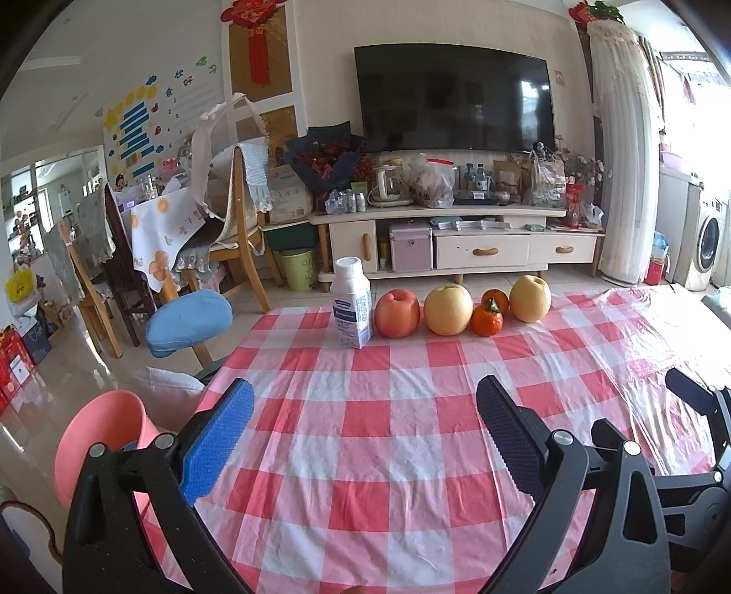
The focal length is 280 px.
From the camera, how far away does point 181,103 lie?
1.308 metres

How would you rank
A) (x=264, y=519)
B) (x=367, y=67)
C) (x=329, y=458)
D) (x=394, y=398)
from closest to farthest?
(x=264, y=519)
(x=329, y=458)
(x=394, y=398)
(x=367, y=67)

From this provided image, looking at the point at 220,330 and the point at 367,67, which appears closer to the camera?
the point at 220,330

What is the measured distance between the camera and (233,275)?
1878 mm

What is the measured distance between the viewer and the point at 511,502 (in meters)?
0.190

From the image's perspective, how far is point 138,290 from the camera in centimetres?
108.0

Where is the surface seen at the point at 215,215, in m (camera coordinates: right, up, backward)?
(-0.675, 0.383, -1.080)

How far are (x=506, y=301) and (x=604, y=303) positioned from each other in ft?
0.889

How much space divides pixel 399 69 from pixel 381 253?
1.100m

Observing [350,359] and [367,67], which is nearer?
[350,359]

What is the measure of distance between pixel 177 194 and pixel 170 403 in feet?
3.754

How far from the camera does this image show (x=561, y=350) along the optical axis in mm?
361

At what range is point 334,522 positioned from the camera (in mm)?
198

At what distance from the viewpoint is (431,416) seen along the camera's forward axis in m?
0.306

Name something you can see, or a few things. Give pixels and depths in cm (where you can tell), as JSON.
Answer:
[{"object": "blue stool", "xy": [188, 315], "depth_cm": 62.9}, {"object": "red-checked table", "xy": [389, 434], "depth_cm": 28.9}, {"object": "red apple", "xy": [396, 313], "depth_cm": 42.0}, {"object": "TV cabinet", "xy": [457, 242], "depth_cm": 140.0}, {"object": "pink bin", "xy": [98, 439]}, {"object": "white milk carton", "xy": [351, 309], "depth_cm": 39.8}]

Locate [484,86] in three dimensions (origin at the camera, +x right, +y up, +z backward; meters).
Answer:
(0.680, 1.249, -1.168)

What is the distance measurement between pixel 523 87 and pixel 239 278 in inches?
91.03

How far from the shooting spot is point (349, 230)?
1.420m
